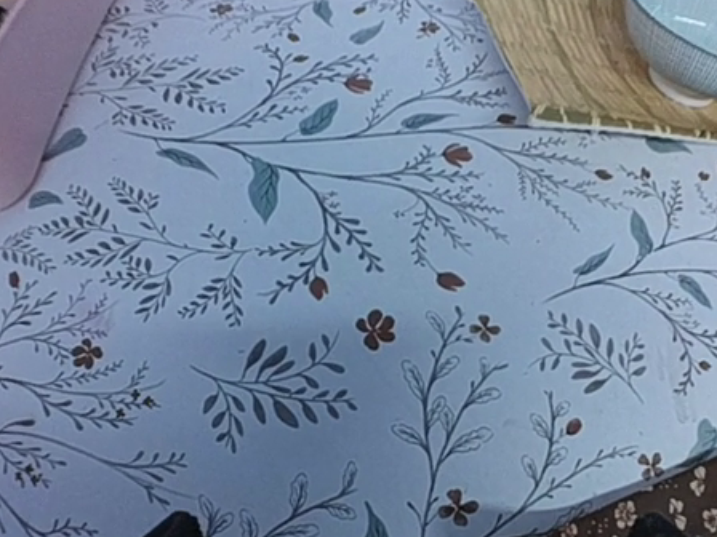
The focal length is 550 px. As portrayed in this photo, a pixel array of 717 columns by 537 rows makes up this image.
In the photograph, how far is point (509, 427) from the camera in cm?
20.3

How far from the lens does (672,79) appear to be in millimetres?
262

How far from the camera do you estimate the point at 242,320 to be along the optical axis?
0.227m

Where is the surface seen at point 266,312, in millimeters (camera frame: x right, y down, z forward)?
(-39, 19, 229)

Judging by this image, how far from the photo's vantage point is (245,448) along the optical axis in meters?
0.200

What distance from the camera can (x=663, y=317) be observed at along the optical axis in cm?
22.5

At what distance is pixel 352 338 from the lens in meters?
0.223

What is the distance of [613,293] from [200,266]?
0.621 feet

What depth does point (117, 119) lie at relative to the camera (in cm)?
28.9

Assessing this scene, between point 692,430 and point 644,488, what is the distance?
37 mm

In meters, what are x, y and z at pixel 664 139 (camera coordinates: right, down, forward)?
(0.181, -0.078, 0.283)

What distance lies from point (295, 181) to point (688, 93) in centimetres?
23.8

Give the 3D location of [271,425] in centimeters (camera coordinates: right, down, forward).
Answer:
(-3.5, 6.1, 20.5)

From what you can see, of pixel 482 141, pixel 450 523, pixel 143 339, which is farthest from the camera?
pixel 482 141

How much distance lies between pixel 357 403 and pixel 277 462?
3.9cm

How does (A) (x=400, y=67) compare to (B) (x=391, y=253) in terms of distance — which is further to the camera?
(A) (x=400, y=67)

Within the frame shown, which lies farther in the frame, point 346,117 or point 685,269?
point 346,117

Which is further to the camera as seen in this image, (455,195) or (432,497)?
(455,195)

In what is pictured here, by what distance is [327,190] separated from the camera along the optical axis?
0.261m

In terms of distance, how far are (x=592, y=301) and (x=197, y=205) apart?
191 millimetres

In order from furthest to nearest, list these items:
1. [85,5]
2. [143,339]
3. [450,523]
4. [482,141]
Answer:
[85,5] > [482,141] > [143,339] > [450,523]

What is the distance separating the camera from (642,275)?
0.778 feet

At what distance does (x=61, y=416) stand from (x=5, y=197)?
4.93 inches
